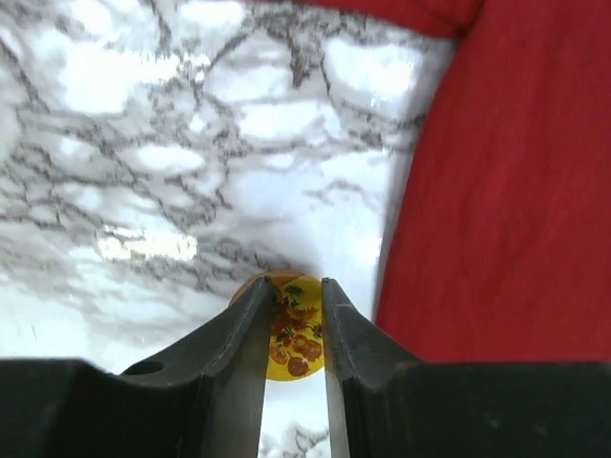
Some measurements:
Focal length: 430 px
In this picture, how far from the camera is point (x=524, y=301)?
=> about 16.7cm
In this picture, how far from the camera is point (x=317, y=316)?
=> about 15.5cm
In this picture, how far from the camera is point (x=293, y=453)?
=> about 18.4cm
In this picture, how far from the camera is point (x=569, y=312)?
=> about 17.0cm
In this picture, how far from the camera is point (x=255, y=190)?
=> about 14.6cm
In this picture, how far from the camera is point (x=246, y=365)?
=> about 10.3cm
